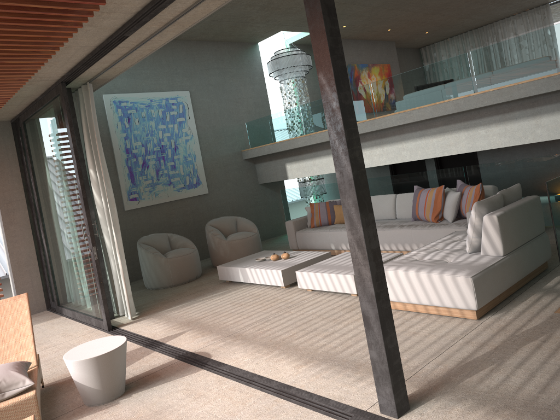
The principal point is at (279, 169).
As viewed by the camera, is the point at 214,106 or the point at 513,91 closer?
the point at 513,91

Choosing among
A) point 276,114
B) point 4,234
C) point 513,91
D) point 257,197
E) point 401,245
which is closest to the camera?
point 513,91

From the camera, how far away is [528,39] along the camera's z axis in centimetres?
590

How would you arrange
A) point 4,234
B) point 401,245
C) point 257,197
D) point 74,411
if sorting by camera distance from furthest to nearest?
point 257,197, point 4,234, point 401,245, point 74,411

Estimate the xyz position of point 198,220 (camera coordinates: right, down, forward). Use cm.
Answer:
(-158, 99, 933)

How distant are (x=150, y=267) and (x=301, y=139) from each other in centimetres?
343

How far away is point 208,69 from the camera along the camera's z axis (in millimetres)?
9880

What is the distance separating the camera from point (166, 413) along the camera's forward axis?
3.33m

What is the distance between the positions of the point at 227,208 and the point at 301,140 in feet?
7.19

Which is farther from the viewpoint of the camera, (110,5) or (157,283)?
(157,283)

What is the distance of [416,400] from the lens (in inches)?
112

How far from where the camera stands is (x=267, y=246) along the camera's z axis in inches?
370

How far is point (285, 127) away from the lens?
9.39 meters

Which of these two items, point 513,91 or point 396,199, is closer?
point 513,91

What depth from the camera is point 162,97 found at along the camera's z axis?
359 inches

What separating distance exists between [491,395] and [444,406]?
28 centimetres

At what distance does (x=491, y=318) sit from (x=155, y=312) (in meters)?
3.93

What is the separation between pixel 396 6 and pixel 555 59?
486 cm

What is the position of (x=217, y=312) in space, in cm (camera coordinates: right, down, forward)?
(-70, 162, 548)

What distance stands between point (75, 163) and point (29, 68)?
153 centimetres

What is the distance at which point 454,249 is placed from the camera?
467 centimetres

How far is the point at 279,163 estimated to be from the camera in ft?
32.1

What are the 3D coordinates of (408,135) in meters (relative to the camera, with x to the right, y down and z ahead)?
(1.99, -0.53, 7.45)
